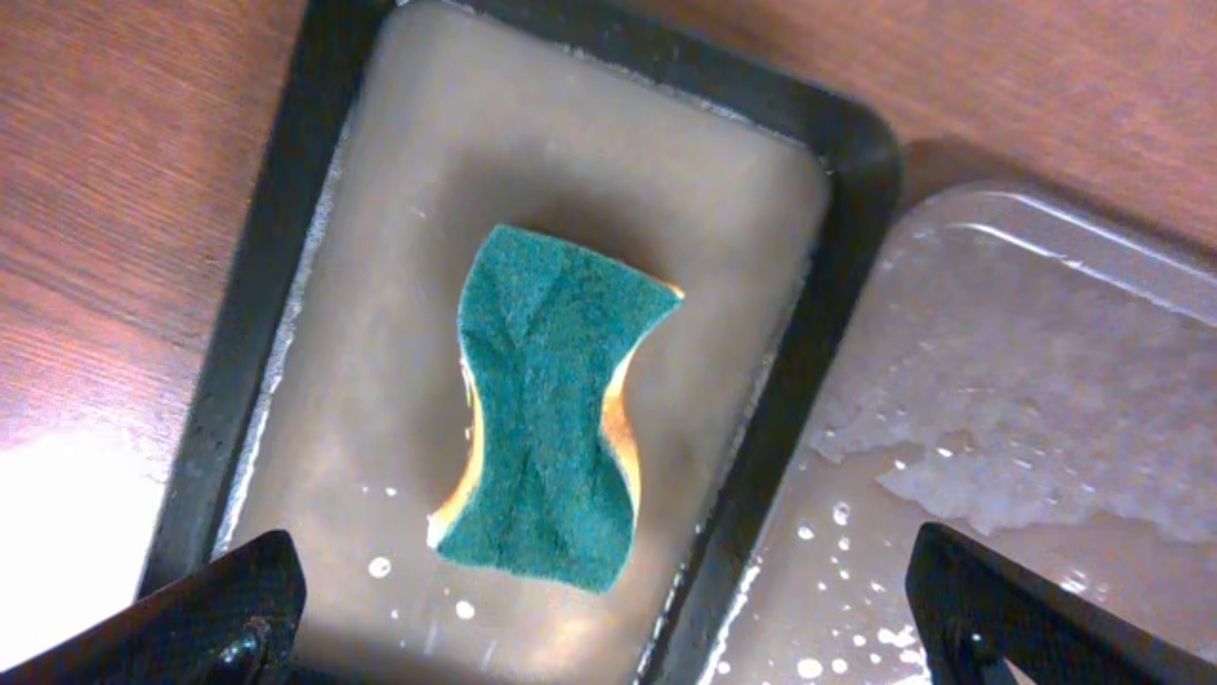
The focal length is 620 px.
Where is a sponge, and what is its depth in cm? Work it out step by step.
Position in the image: (552, 411)
Endpoints: (515, 575), (582, 247)
Span in pixels = sqrt((582 - 515)^2 + (575 - 247)^2) = 335 px
Real span ≈ 11.5 cm
Distance = focal length * real span / span in pixels = 620 * 11.5 / 335 = 21.3 cm
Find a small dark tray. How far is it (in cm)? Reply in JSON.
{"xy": [250, 326], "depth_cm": 21.1}
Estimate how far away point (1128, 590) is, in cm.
26.8
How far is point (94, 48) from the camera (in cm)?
21.2
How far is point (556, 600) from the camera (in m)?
0.25
